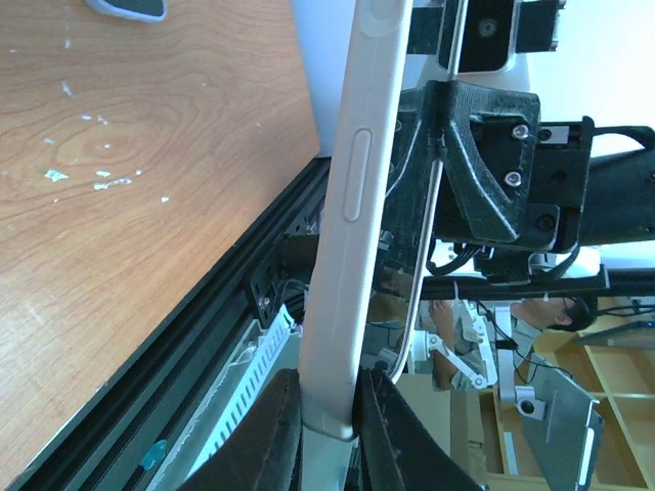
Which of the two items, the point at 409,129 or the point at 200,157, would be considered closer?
the point at 409,129

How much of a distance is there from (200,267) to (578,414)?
0.608m

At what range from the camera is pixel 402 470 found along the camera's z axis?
5.3cm

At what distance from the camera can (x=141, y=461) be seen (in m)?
0.274

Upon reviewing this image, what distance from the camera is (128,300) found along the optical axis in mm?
276

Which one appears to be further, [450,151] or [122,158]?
[122,158]

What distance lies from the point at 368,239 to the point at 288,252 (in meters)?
0.408

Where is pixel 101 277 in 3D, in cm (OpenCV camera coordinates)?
(-14.3, 2.0, 25.5)

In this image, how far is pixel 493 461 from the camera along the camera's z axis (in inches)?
129.97

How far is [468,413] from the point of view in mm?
3446

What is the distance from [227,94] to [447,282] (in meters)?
0.435

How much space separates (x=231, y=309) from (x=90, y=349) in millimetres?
160

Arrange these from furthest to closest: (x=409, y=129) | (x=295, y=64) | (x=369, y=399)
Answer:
(x=295, y=64) > (x=409, y=129) > (x=369, y=399)

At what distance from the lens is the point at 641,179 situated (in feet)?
0.737

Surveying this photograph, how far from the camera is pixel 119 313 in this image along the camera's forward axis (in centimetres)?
26.7

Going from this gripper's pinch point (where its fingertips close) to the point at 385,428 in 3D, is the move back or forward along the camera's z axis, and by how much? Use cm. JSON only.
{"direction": "back", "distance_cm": 3.2}

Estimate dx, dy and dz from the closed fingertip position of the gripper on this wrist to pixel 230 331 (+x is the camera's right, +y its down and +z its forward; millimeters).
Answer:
(-94, 49, 301)

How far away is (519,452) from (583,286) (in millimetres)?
3522

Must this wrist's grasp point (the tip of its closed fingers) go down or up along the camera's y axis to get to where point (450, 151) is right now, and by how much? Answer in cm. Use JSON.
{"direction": "up", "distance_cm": 6.7}

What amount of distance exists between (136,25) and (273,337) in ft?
1.105

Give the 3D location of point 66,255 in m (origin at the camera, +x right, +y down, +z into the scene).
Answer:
(-0.151, 0.005, 0.232)

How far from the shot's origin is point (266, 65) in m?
0.515

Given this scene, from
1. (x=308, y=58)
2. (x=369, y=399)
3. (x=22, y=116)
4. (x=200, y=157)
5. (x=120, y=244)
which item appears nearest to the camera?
(x=369, y=399)

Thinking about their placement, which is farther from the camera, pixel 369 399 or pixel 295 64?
pixel 295 64

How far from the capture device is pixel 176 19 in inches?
13.45

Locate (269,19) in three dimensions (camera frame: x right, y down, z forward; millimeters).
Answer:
(-73, -303, 531)

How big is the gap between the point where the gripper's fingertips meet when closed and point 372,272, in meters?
0.033
